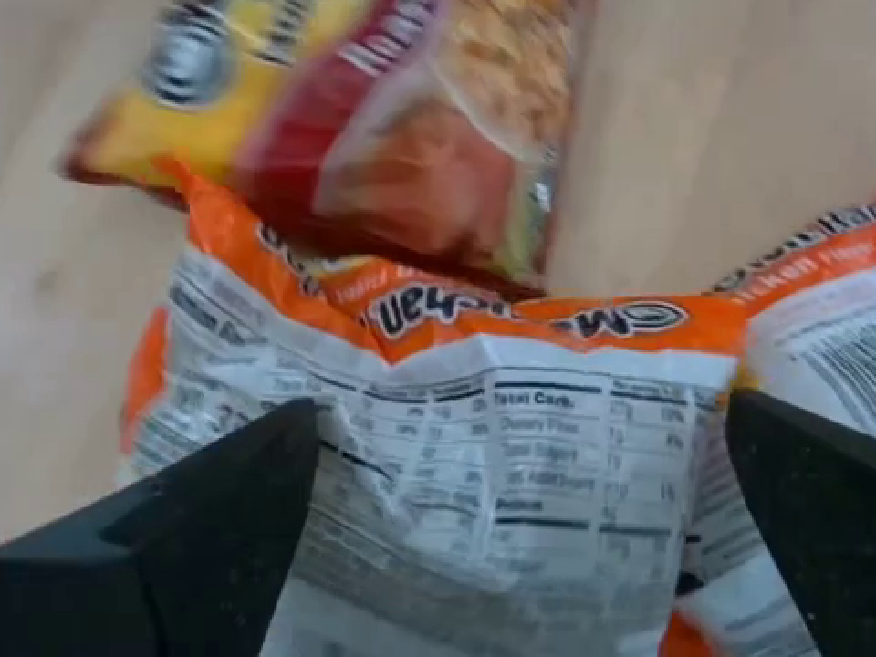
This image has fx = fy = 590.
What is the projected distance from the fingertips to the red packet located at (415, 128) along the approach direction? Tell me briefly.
54mm.
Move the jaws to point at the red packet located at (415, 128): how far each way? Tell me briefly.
About 23mm to the left and 50mm up.
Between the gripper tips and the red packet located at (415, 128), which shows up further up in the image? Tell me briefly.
The red packet located at (415, 128) is further up in the image.
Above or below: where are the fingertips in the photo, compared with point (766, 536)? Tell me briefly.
In the photo, the fingertips are above point (766, 536).
